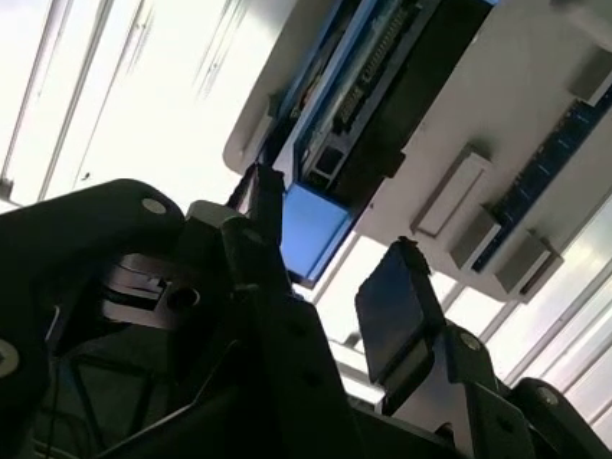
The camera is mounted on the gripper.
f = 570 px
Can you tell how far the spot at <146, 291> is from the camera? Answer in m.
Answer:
Maybe 0.101 m.
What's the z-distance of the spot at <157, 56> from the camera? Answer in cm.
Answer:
30.8 cm.
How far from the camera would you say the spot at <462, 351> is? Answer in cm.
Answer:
I'd estimate 11.3 cm.
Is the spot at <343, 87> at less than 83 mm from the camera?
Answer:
no
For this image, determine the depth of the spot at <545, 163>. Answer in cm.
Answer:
Roughly 31.6 cm.
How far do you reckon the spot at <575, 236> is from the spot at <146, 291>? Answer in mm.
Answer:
325 mm
